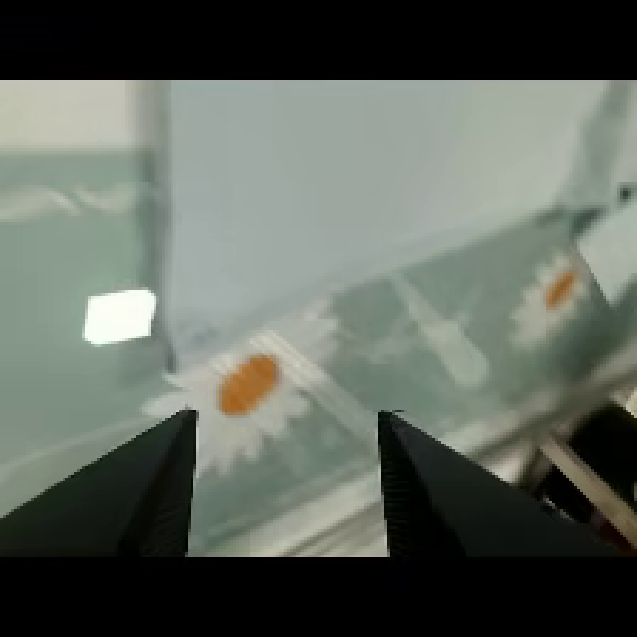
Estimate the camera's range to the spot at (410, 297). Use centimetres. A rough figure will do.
41 cm.
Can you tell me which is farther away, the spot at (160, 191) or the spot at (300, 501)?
The spot at (300, 501).
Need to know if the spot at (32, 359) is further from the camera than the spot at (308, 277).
No.
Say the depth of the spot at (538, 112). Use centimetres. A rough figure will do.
39 cm.
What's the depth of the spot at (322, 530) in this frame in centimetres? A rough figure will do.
50 cm.
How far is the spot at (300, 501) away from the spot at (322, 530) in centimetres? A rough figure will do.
6 cm.
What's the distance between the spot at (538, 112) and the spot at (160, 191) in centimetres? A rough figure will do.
24 cm.
